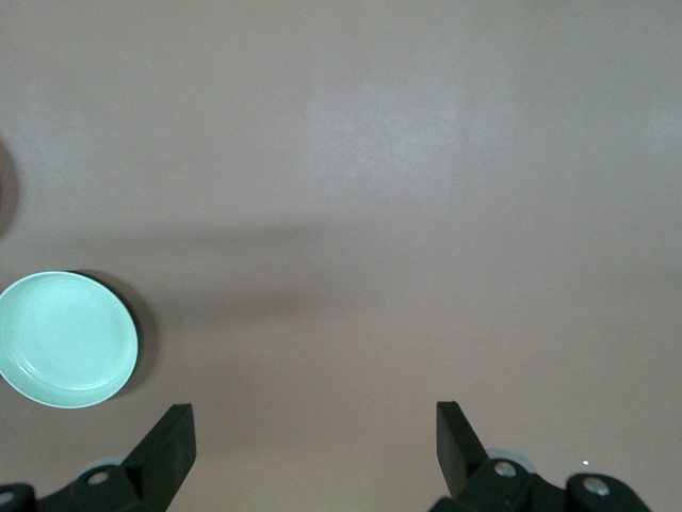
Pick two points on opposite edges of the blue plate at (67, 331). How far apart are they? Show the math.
Real size ≈ 19.7 cm
Edge pixels: (69, 272), (69, 408)
Size in the image = 408 - 272 = 136 px
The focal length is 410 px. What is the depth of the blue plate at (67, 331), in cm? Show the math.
Depth = focal length * real size / size in the image = 410 * 19.7 / 136 = 59.4 cm
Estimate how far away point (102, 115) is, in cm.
52.6
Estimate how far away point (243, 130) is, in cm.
53.5
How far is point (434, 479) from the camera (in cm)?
64.6
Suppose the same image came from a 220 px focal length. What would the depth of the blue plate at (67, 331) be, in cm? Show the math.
Depth = focal length * real size / size in the image = 220 * 19.7 / 136 = 31.9 cm
